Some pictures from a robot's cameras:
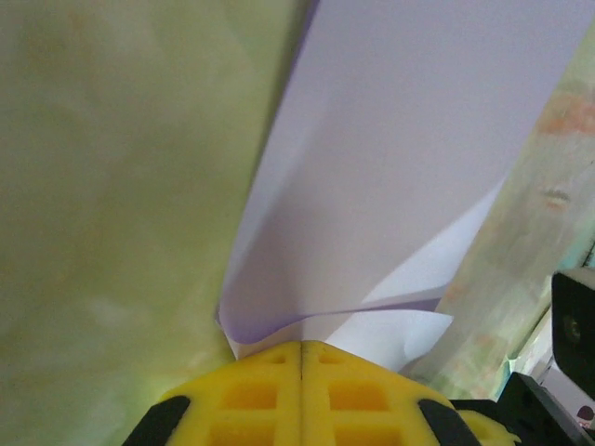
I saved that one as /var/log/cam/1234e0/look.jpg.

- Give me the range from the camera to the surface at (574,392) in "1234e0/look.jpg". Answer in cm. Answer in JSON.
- {"value_cm": 56.5}
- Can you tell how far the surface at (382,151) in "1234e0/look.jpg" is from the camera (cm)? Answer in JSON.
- {"value_cm": 8.7}
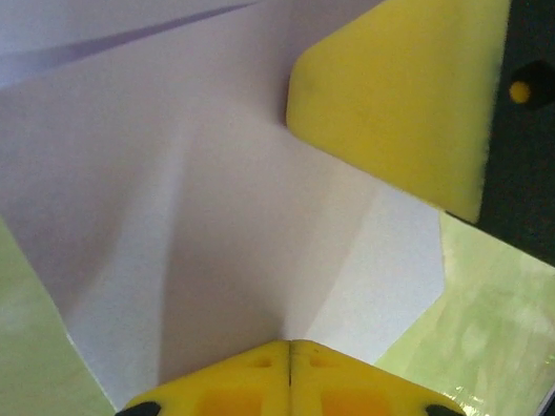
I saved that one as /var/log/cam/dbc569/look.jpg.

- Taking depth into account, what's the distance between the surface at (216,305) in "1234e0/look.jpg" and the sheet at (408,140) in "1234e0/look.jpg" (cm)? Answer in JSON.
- {"value_cm": 6.2}
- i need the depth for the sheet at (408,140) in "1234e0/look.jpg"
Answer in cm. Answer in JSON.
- {"value_cm": 9.3}
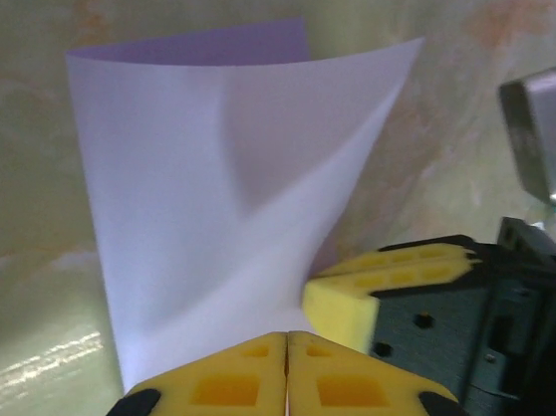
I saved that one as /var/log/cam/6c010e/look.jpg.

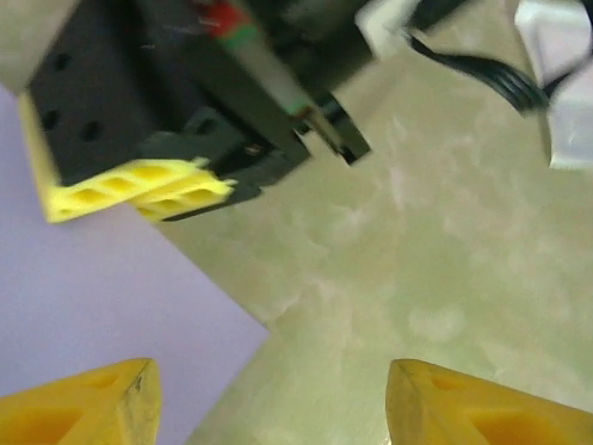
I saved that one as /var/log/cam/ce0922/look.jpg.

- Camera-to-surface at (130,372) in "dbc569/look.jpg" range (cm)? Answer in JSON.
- {"value_cm": 7.0}
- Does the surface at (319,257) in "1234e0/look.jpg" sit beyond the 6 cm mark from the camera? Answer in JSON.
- {"value": true}
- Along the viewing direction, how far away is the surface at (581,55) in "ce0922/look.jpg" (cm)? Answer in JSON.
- {"value_cm": 28.5}
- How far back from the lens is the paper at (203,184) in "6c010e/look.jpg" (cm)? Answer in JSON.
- {"value_cm": 11.9}
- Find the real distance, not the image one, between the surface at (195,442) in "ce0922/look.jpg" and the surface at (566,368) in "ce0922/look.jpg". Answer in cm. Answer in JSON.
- {"value_cm": 16.1}
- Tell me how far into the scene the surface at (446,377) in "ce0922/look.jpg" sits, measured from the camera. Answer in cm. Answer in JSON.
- {"value_cm": 8.3}
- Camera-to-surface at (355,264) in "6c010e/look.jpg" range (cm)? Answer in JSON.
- {"value_cm": 16.3}
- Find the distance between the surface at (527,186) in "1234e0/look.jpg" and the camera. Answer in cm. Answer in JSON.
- {"value_cm": 17.0}
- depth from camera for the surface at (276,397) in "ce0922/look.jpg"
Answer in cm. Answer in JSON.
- {"value_cm": 18.0}
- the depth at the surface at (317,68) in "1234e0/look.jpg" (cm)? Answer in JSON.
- {"value_cm": 6.6}
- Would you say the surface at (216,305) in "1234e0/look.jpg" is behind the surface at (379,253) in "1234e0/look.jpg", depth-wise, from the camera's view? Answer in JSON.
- {"value": false}
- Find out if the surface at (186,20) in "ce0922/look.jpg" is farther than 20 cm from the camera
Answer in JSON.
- {"value": false}
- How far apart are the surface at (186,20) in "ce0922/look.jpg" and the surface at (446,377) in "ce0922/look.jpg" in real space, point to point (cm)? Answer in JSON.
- {"value_cm": 8.2}
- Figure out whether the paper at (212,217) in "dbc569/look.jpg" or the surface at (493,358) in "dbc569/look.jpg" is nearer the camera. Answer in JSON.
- {"value": "paper at (212,217) in \"dbc569/look.jpg\""}
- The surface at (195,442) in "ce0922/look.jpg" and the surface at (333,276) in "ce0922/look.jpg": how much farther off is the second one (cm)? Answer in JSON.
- {"value_cm": 3.6}
